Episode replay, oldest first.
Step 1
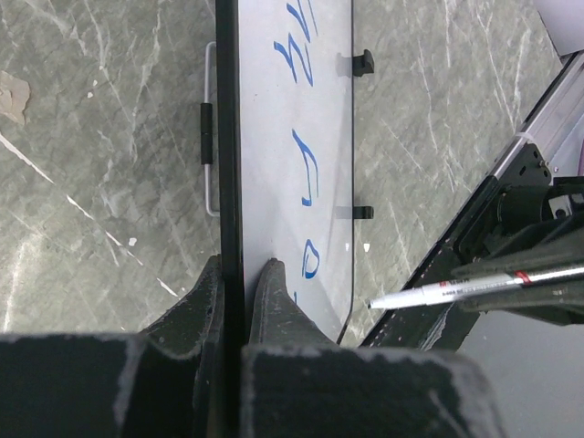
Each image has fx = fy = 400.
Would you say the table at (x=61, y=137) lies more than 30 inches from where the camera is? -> Nope
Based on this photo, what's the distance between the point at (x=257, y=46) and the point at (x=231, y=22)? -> Around 0.8 inches, point to point.
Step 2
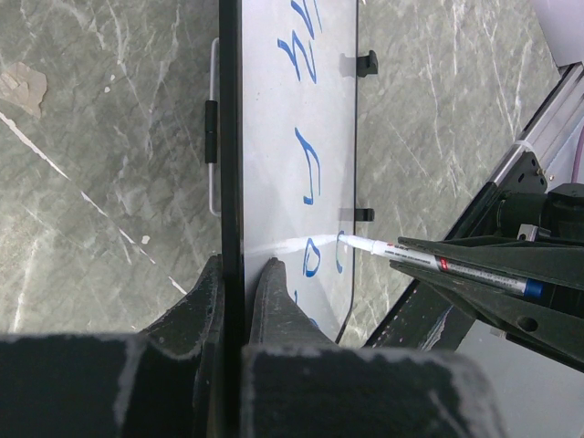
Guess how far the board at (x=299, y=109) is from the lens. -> Approximately 6.9 inches.
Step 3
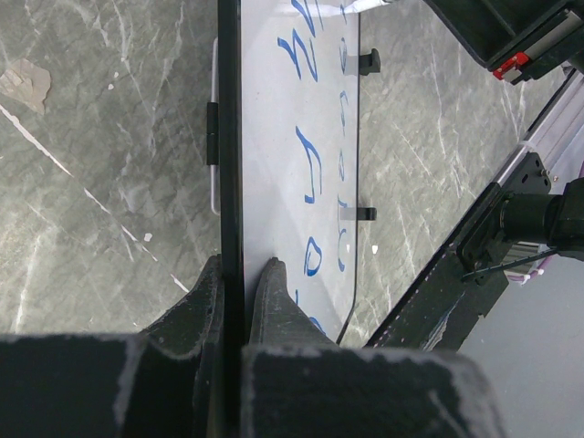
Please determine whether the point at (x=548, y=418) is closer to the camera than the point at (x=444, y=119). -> Nope
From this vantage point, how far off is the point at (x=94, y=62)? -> I'd say 11.3 inches.
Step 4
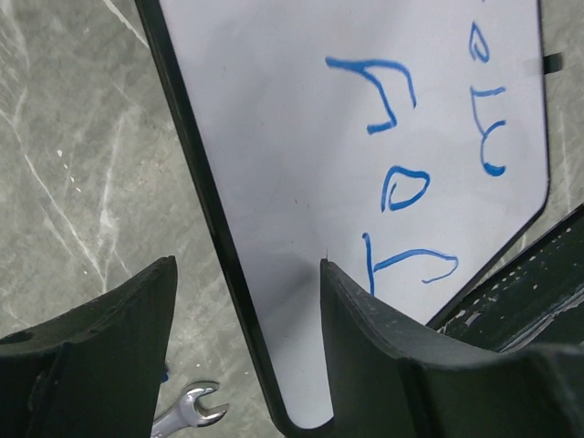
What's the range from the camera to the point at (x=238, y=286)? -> 5.4 inches or so.
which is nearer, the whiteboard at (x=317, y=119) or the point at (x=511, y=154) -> The whiteboard at (x=317, y=119), it seems.
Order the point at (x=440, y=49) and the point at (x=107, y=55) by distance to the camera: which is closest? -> The point at (x=440, y=49) is closer.
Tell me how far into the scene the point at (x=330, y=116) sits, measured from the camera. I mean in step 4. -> It's roughly 6.2 inches from the lens.
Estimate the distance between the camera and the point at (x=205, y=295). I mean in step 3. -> I'd estimate 4.0 inches.
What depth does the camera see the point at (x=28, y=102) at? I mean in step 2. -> Roughly 10.5 inches.
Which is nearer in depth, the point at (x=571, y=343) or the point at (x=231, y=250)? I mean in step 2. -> The point at (x=231, y=250), I think.
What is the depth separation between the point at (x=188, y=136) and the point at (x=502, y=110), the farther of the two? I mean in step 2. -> 8.5 inches, approximately.
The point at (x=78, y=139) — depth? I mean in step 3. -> Close to 11.2 inches.
